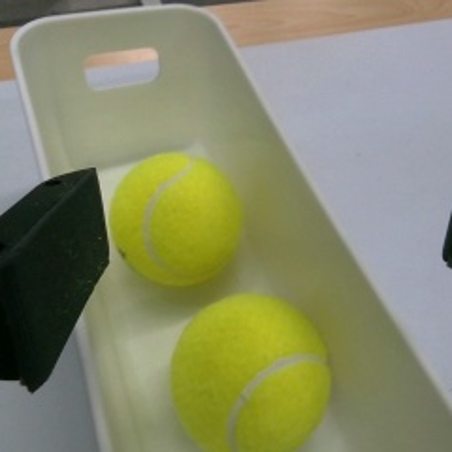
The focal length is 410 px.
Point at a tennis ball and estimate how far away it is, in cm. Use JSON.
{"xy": [249, 366], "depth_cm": 15.3}
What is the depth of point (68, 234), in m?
0.081
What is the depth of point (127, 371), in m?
0.201
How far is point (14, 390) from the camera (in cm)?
19.0
